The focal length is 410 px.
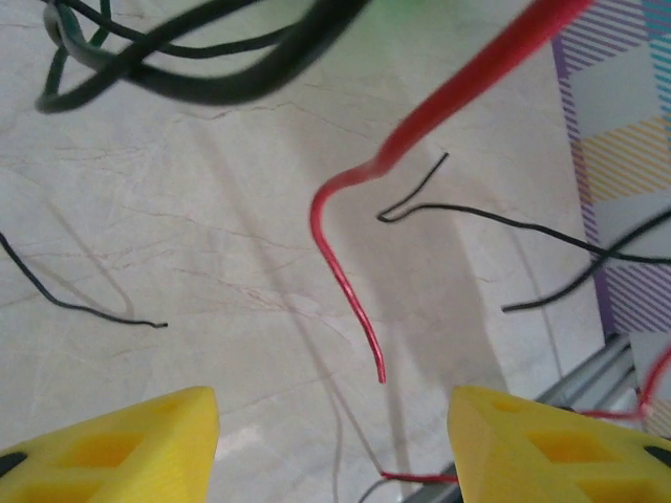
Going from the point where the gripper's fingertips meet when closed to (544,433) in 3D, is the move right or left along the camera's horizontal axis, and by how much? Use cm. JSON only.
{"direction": "right", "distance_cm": 3.6}

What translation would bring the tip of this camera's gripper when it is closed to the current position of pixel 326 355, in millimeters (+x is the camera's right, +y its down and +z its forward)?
(-2, 22, 136)

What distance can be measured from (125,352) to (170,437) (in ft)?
0.371

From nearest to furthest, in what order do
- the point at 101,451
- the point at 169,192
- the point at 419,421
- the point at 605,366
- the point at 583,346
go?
the point at 101,451, the point at 169,192, the point at 419,421, the point at 583,346, the point at 605,366

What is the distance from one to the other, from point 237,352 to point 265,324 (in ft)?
0.066

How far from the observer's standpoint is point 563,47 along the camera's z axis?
0.547m

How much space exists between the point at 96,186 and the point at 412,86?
231 mm

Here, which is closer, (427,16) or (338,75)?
(338,75)

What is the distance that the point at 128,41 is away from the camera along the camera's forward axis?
18.1 centimetres

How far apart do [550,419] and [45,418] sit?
16.4cm

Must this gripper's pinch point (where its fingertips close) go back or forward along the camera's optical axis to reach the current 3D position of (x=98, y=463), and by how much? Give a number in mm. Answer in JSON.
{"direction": "back", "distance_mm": 22}

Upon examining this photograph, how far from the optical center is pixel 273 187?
8.66 inches

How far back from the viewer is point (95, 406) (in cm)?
15.8

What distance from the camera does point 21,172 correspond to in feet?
0.498

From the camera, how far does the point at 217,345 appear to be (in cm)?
19.1

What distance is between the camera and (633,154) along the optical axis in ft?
1.660

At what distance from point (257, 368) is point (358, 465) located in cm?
8.9

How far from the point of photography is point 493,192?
0.362 m

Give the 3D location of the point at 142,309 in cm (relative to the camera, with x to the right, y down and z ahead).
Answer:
(-7.9, 2.4, 17.2)

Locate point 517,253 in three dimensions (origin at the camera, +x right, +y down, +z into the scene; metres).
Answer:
(0.173, 0.000, 0.377)

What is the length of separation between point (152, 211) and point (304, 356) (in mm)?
106

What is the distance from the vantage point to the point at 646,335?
52.1 cm

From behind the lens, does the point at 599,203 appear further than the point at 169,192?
Yes

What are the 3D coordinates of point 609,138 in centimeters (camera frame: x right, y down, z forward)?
(36.0, -14.7, 52.3)

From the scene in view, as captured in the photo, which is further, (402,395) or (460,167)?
(460,167)

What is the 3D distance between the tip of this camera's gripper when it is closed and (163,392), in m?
0.111

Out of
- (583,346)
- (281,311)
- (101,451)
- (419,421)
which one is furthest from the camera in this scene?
(583,346)
